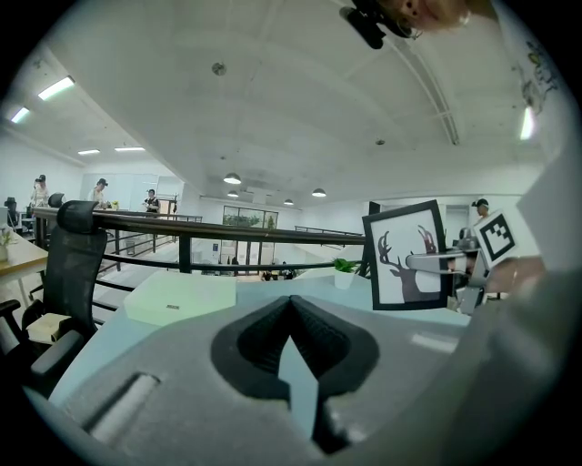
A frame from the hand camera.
What's the distance to the point at (306, 138) from the camera position? (in meters) -> 3.31 m.
The dark railing at (227, 238) — depth? (in meters) -> 0.67 m.
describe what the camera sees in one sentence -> A fisheye wrist view of a bright open office or lab with a light-coloured table, a pale green box, a small potted plant, a framed picture, a black office chair, a railing and several people in the background.
checking depth order, the point at (213, 149) or the point at (370, 286) nearer the camera? -> The point at (370, 286).
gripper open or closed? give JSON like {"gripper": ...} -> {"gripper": "closed"}
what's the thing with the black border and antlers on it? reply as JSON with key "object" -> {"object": "framed deer picture"}
